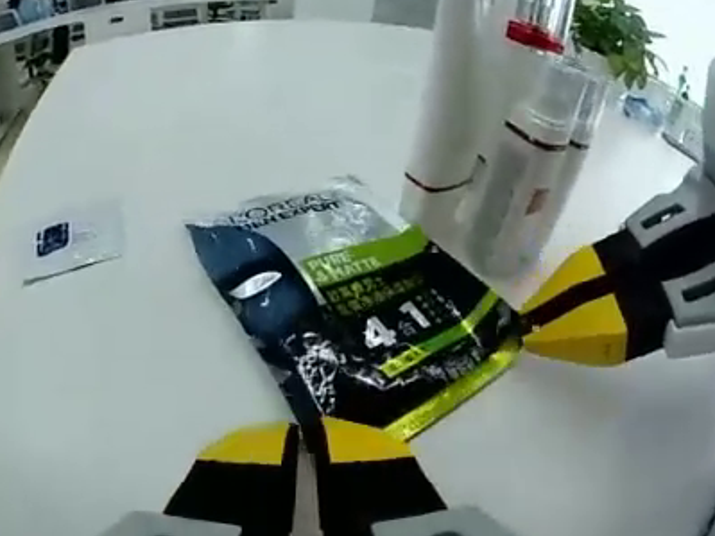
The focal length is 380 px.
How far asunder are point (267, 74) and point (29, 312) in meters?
0.409

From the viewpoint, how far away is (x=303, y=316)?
15.9 cm

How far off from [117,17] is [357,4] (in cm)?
169.4

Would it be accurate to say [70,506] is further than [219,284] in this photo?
No

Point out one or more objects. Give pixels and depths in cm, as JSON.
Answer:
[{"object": "small card", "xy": [72, 239], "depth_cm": 17.1}, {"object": "dark green sachet", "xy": [353, 302], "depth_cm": 17.0}, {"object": "white counter", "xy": [138, 386], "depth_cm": 12.4}]

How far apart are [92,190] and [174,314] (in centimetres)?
13.3

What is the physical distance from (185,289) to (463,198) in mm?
158

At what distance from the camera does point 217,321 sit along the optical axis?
0.155 meters

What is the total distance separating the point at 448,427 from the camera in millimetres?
138

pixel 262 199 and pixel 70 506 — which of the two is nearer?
pixel 70 506

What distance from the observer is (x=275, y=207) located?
8.44 inches

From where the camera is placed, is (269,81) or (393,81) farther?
(393,81)

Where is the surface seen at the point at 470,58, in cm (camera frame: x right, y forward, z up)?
(5.5, 14.9, 9.4)

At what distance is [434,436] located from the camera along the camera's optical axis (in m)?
0.134

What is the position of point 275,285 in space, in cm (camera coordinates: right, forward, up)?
(-3.7, 16.9, -0.8)

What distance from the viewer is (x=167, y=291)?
161mm

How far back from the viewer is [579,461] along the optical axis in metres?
0.129

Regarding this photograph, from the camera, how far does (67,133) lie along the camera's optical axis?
0.870 ft
